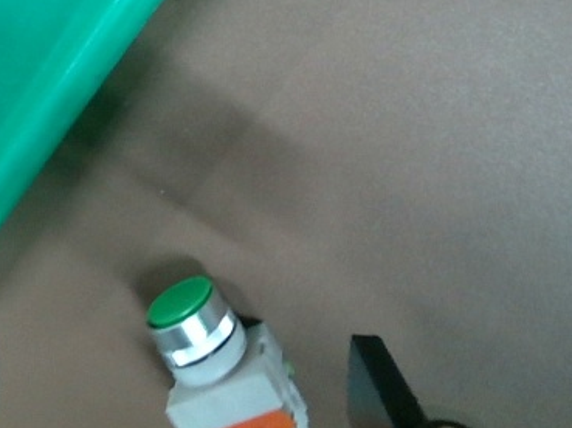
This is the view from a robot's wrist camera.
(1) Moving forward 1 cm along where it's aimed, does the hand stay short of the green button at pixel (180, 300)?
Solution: Yep
